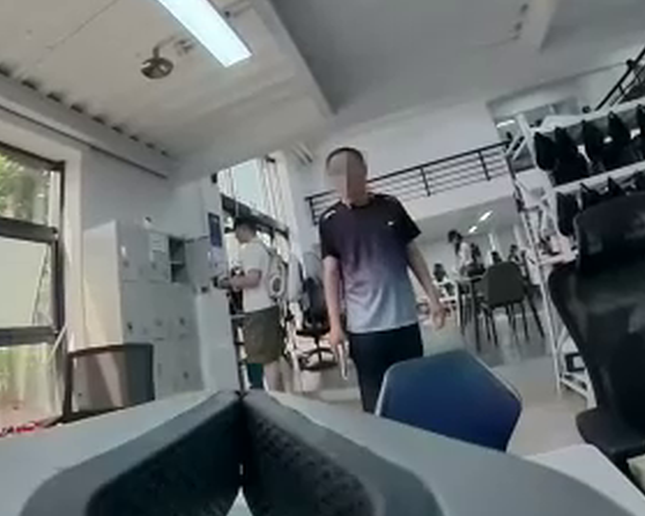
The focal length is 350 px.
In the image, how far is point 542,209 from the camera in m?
2.424

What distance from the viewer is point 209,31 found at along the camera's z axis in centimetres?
159.5

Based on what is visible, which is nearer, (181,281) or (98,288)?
(98,288)

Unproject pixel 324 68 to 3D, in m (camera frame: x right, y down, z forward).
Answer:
(0.071, -1.619, 2.779)

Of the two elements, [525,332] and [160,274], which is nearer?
[160,274]

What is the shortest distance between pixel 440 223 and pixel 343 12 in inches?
136.88

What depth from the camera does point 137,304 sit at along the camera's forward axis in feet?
7.606

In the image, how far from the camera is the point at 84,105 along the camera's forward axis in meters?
2.333

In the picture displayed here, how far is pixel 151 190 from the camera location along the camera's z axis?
3.399 metres

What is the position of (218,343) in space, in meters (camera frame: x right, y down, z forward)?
(-0.956, 0.823, 3.157)

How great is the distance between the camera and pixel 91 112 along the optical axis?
2459 mm

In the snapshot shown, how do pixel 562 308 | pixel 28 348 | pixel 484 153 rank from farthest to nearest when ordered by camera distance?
pixel 484 153 → pixel 28 348 → pixel 562 308

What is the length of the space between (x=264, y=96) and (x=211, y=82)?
22.32 inches

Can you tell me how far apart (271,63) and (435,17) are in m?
1.363

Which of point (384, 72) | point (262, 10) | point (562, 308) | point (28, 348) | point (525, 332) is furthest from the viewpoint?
point (525, 332)

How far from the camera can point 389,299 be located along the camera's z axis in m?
1.703

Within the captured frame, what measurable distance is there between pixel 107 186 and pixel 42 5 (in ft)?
5.649

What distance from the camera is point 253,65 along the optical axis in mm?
2536

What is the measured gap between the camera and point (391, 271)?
1.718m

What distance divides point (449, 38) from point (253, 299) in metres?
2.777

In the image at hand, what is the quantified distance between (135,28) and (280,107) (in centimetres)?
168.6

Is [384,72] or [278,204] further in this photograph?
[278,204]

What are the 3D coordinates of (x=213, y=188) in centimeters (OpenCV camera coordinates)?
(-153.3, -99.3, 473.7)
